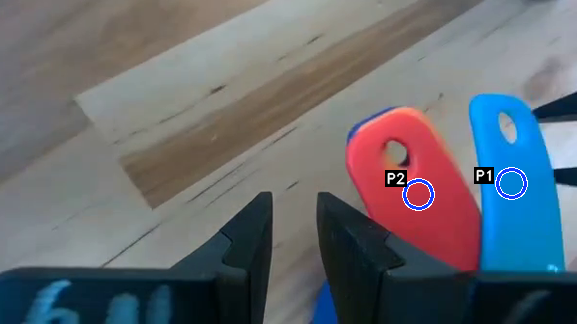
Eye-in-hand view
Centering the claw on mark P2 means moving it 3 cm right and 1 cm up.
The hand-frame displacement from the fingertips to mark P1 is 6 cm right, 1 cm up and 1 cm back.
